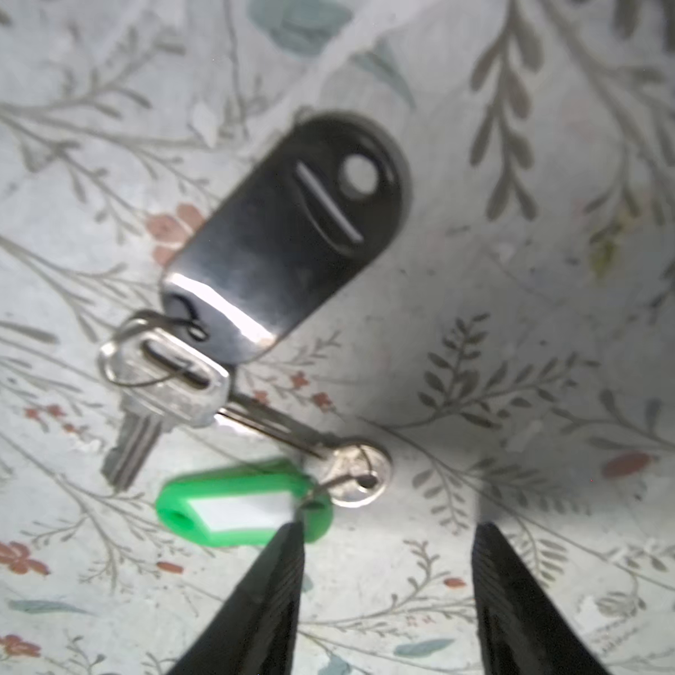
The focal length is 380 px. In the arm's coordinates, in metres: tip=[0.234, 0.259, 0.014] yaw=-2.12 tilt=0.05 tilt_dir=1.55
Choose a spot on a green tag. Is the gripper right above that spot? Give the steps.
Green tag: pixel (243, 508)
Where the gripper would land: (386, 518)
Gap right in the image ≈ -0.035 m
Gap up in the image ≈ 0.008 m
Image right, in the arm's axes = (cos(yaw), sin(yaw)) = (cos(-2.12), sin(-2.12)) = (-0.522, -0.853)
Image up, in the arm's axes = (-sin(yaw), cos(yaw)) = (0.853, -0.522)
Move = gap right * image right + gap up * image up = -0.035 * (-0.522, -0.853) + 0.008 * (0.853, -0.522) = (0.025, 0.026) m
Goal = tip + move = (0.234, 0.259) + (0.025, 0.026) = (0.259, 0.285) m
Distance to move = sqrt(0.025^2 + 0.026^2) = 0.036 m
Lined up (within 0.02 m)? 0.036 >= 0.02, so no
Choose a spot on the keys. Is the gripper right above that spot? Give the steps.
Keys: pixel (162, 386)
Where the gripper would land: (386, 518)
Gap right in the image ≈ -0.047 m
Gap up in the image ≈ 0.040 m
Image right, in the arm's axes = (cos(yaw), sin(yaw)) = (cos(-2.12), sin(-2.12)) = (-0.522, -0.853)
Image up, in the arm's axes = (-sin(yaw), cos(yaw)) = (0.853, -0.522)
Move = gap right * image right + gap up * image up = -0.047 * (-0.522, -0.853) + 0.040 * (0.853, -0.522) = (0.059, 0.019) m
Goal = tip + move = (0.234, 0.259) + (0.059, 0.019) = (0.293, 0.278) m
Distance to move = sqrt(0.059^2 + 0.019^2) = 0.062 m
Lined up (within 0.02 m)? 0.062 >= 0.02, so no
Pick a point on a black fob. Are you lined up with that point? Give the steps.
Black fob: pixel (301, 234)
Where the gripper would land: (386, 518)
Gap right in the image ≈ -0.015 m
Gap up in the image ≈ 0.072 m
Image right, in the arm's axes = (cos(yaw), sin(yaw)) = (cos(-2.12), sin(-2.12)) = (-0.522, -0.853)
Image up, in the arm's axes = (-sin(yaw), cos(yaw)) = (0.853, -0.522)
Move = gap right * image right + gap up * image up = -0.015 * (-0.522, -0.853) + 0.072 * (0.853, -0.522) = (0.069, -0.025) m
Goal = tip + move = (0.234, 0.259) + (0.069, -0.025) = (0.303, 0.234) m
Distance to move = sqrt(0.069^2 + (-0.025)^2) = 0.073 m
Lined up (within 0.02 m)? 0.073 >= 0.02, so no
